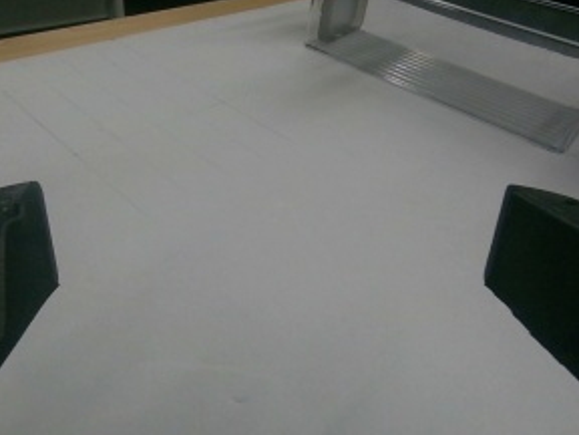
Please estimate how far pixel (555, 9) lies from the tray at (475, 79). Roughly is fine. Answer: 4 inches
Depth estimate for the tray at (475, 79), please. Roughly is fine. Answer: 18 inches
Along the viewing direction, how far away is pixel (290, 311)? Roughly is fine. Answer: 8 inches
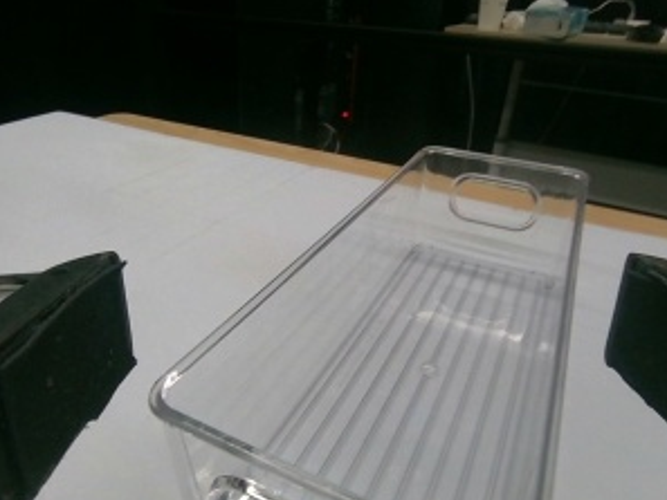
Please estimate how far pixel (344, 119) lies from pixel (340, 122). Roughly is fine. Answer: 1 inch
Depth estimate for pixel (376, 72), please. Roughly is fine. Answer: 76 inches
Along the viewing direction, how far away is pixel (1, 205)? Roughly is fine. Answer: 16 inches
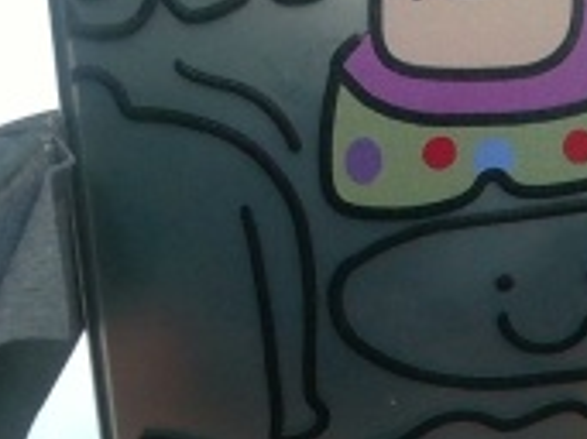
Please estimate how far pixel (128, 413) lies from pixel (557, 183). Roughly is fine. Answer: 2 inches
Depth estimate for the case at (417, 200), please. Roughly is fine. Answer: 3 inches
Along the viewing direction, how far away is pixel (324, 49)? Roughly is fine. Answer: 3 inches
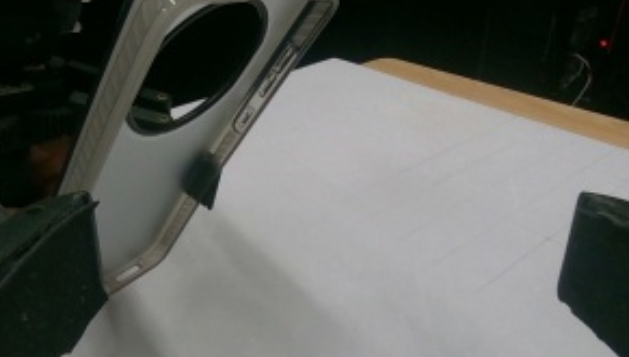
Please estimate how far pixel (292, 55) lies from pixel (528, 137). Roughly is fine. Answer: 13 inches
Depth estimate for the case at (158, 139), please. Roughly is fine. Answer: 6 inches
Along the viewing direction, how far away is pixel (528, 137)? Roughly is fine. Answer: 17 inches
